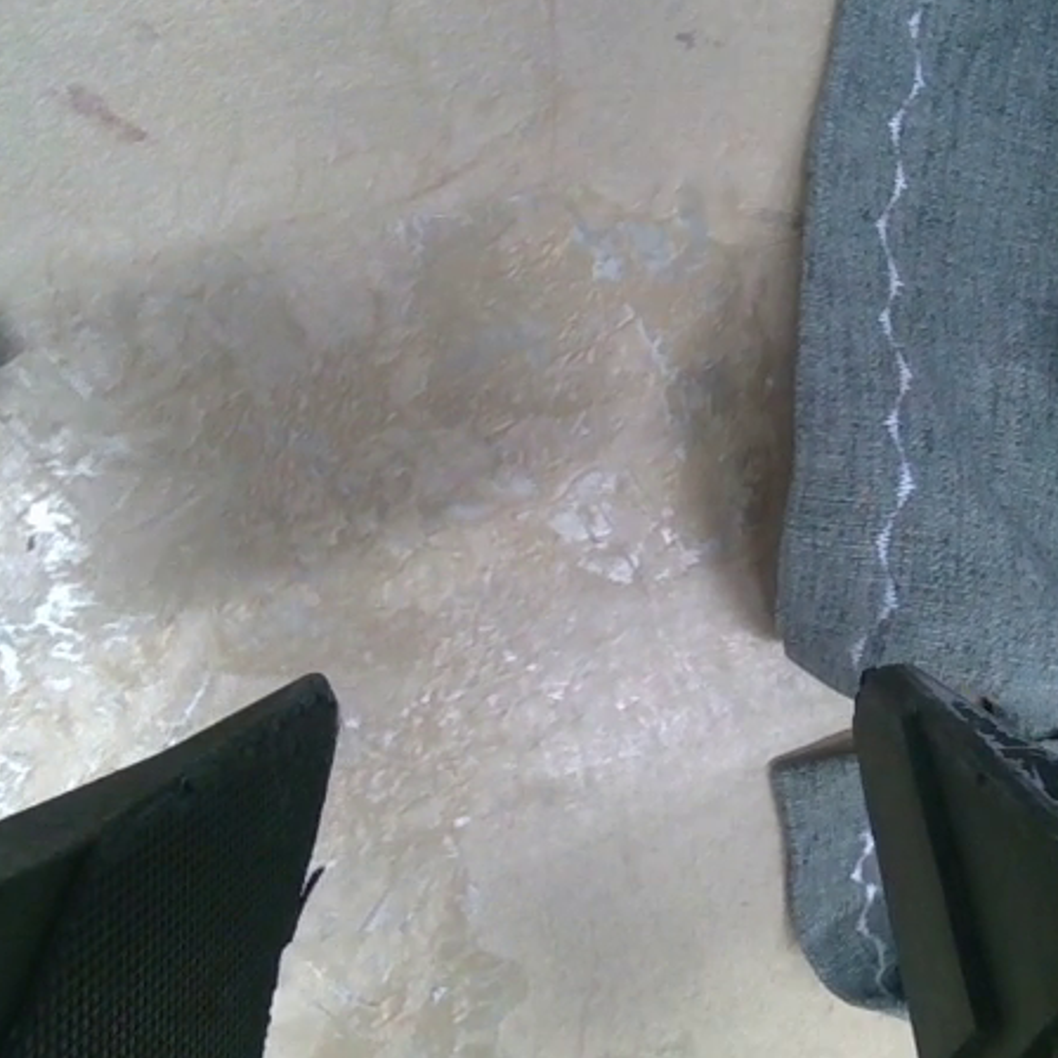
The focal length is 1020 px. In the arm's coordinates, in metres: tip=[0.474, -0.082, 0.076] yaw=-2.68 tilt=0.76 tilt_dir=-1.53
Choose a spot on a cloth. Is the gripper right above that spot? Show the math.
Cloth: pixel (1049, 126)
Where the gripper would land: (515, 596)
Offset right in the image ~ 0.122 m
Offset up in the image ~ 0.100 m
Image right, in the arm's axes = (cos(yaw), sin(yaw)) = (cos(-2.68), sin(-2.68)) = (-0.895, -0.445)
Image up, in the arm's axes = (-sin(yaw), cos(yaw)) = (0.445, -0.895)
Move = offset right * image right + offset up * image up = 0.122 * (-0.895, -0.445) + 0.100 * (0.445, -0.895) = (-0.065, -0.144) m
New position = tip + move = (0.474, -0.082) + (-0.065, -0.144) = (0.409, -0.226) m
Distance to move = sqrt((-0.065)**2 + (-0.144)**2) = 0.158 m
Lined up (within 0.02 m)? 0.158 >= 0.02, so no
